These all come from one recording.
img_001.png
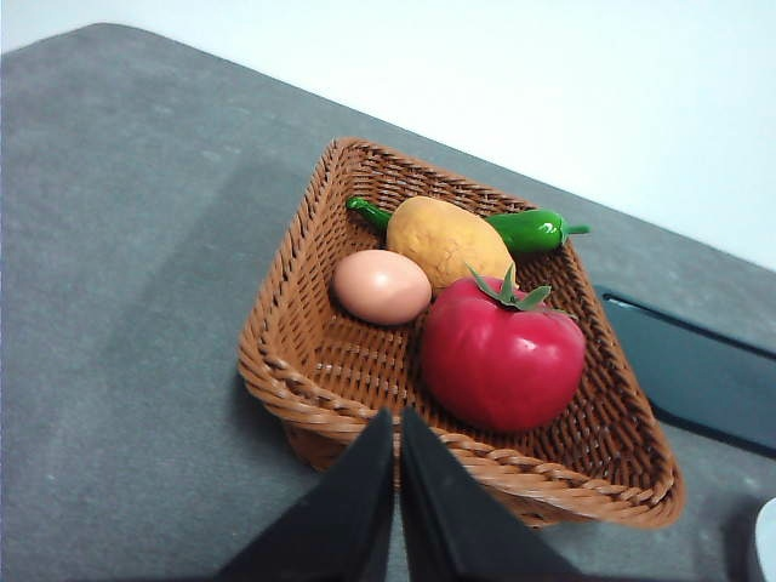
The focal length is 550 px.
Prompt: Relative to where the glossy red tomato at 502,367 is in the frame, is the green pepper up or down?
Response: up

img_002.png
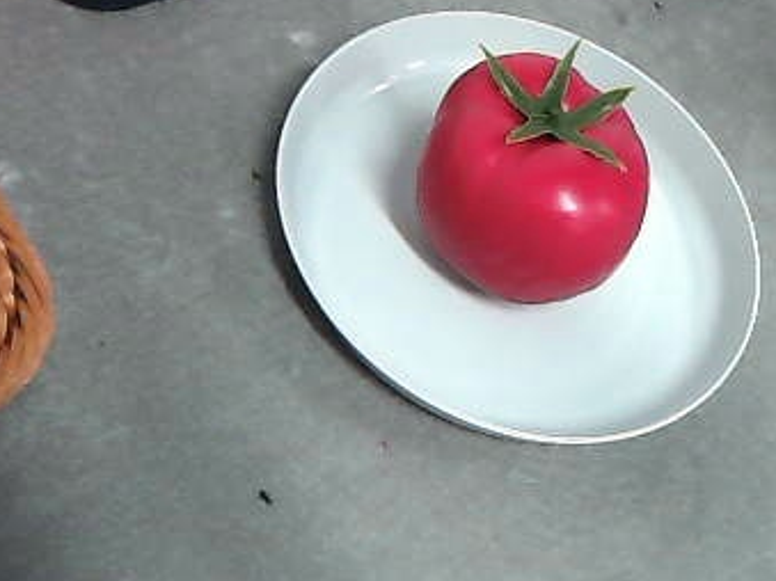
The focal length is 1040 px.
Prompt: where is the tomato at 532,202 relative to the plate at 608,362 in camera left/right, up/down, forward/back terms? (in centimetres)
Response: 2.9 cm left, 4.6 cm up and 5.8 cm back

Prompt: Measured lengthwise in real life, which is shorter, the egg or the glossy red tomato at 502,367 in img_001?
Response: the egg

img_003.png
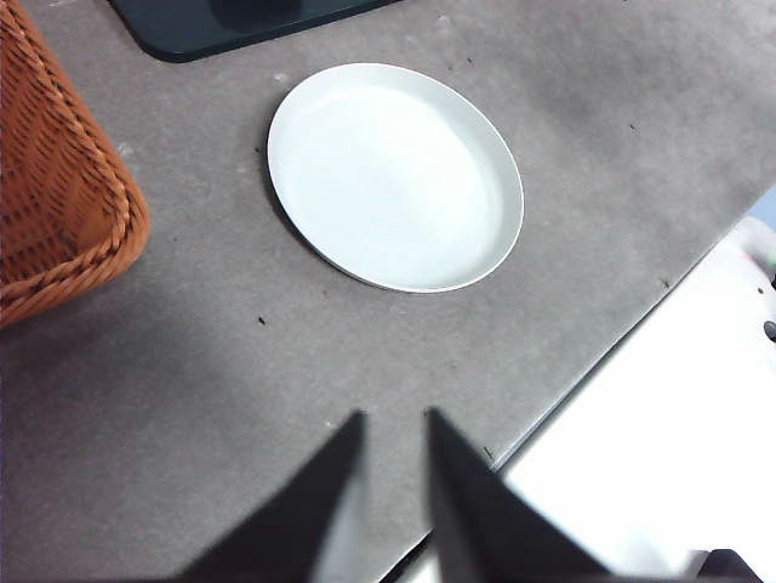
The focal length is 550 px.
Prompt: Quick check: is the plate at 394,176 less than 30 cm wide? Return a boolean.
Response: true

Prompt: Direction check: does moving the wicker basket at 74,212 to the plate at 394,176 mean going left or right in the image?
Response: right

